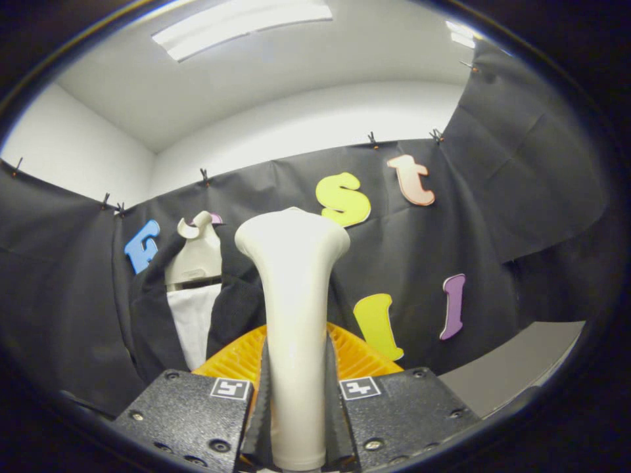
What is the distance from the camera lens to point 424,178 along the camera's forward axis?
80.1cm

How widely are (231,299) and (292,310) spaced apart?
0.173 m

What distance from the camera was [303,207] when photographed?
2.532 feet

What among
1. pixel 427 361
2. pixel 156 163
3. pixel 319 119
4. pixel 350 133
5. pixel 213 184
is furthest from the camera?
pixel 156 163

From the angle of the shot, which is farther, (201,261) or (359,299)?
(359,299)

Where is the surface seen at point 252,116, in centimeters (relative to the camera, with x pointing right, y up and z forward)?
(-48.6, 110.9, 137.8)

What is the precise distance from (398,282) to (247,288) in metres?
0.570

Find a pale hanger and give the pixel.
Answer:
(196,252)

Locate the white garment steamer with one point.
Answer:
(293, 276)

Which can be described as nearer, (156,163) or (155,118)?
(155,118)

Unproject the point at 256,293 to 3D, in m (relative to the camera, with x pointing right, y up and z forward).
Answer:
(-0.075, -0.083, 0.254)

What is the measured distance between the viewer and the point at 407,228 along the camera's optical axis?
73.0 centimetres

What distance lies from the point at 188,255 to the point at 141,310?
0.462ft

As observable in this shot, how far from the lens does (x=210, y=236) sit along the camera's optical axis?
0.324 meters

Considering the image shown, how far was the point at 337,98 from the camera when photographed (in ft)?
3.899

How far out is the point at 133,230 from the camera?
75.6 cm

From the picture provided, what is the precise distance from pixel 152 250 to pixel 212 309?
736mm

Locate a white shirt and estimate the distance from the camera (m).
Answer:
(194, 322), 0.245 m

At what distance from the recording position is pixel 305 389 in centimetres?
7.7

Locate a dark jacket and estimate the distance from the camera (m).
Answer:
(233, 309), 0.240 m

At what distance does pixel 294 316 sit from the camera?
10.7cm
